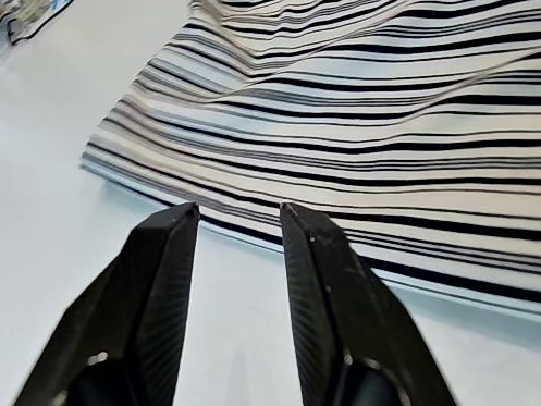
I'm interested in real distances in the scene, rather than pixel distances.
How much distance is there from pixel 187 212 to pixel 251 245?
84 millimetres

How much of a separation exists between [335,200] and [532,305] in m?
0.080

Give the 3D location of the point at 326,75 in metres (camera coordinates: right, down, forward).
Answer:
(0.033, -0.077, 0.201)

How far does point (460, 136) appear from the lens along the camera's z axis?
0.149 meters

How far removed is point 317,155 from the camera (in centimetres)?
18.0

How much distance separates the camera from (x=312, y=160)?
179 mm

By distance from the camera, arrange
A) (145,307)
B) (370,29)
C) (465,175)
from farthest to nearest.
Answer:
1. (370,29)
2. (465,175)
3. (145,307)

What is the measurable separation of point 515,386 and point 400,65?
153mm

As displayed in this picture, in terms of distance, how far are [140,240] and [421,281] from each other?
0.343ft

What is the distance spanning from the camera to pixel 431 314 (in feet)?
0.409

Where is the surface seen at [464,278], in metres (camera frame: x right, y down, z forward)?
(0.069, 0.027, 0.122)

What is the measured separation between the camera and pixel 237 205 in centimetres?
18.4

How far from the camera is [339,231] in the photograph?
0.077 m

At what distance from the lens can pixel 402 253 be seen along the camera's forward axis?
0.134m

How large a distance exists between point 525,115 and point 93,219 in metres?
0.260

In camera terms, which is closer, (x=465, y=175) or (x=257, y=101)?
(x=465, y=175)

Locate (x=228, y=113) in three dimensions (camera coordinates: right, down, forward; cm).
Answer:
(-2.9, -6.0, 22.0)

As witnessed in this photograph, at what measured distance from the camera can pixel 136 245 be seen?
0.227 feet

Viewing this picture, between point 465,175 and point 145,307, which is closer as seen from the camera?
point 145,307

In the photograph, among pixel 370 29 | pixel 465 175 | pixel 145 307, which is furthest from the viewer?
pixel 370 29

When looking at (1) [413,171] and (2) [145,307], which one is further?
(1) [413,171]

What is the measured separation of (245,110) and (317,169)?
0.237ft

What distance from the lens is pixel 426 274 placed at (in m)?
0.128
